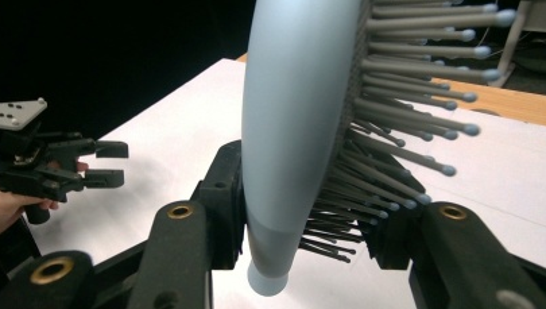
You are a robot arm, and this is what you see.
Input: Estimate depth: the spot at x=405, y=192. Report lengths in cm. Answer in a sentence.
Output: The spot at x=405, y=192 lies at roughly 7.4 cm from the camera.
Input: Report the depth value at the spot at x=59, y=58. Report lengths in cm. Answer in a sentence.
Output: Along the camera's viewing axis, the spot at x=59, y=58 is 91.4 cm out.
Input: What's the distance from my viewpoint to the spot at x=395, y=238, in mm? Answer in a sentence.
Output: Looking through the camera, the spot at x=395, y=238 is about 81 mm away.
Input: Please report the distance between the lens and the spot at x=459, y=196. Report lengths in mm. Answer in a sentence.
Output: Looking through the camera, the spot at x=459, y=196 is about 306 mm away.
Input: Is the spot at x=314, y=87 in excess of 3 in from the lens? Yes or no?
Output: No
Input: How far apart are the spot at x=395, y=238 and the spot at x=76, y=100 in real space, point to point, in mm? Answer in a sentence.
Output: Measured in 3D, the distance from the spot at x=395, y=238 to the spot at x=76, y=100 is 1160 mm.
